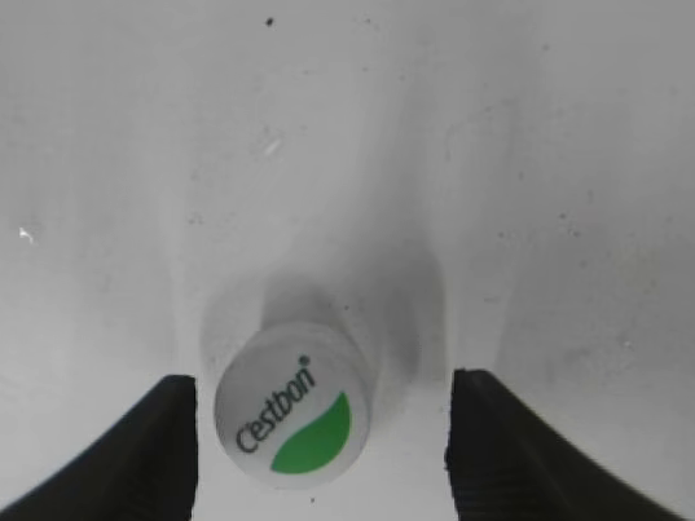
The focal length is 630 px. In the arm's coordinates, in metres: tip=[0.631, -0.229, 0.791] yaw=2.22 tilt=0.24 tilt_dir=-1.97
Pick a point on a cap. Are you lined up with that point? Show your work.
Cap: pixel (291, 422)
Where the gripper would land: (325, 419)
Error right in the picture ~ -0.006 m
Error up in the picture ~ 0.001 m
Picture right, in the arm's axes = (cos(yaw), sin(yaw)) = (cos(2.22), sin(2.22)) = (-0.605, 0.797)
Picture up, in the arm's axes = (-sin(yaw), cos(yaw)) = (-0.797, -0.605)
Move = error right * picture right + error up * picture up = -0.006 * (-0.605, 0.797) + 0.001 * (-0.797, -0.605) = (0.003, -0.005) m
Target = tip + move = (0.631, -0.229) + (0.003, -0.005) = (0.634, -0.234) m
Length of the move = sqrt(0.003**2 + (-0.005)**2) = 0.006 m
Lined up (within 0.02 m)? 0.006 < 0.02, so yes
